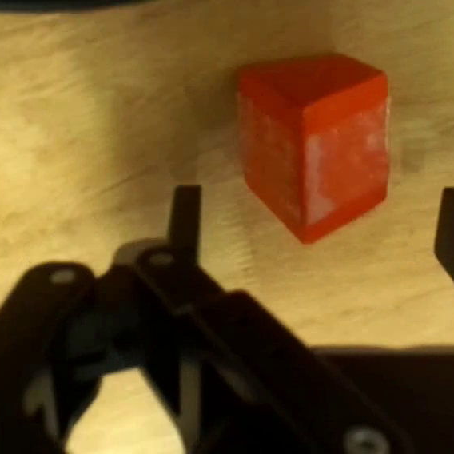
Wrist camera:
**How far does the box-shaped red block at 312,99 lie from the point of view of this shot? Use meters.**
about 0.142 m

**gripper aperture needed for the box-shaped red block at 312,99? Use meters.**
about 0.043 m

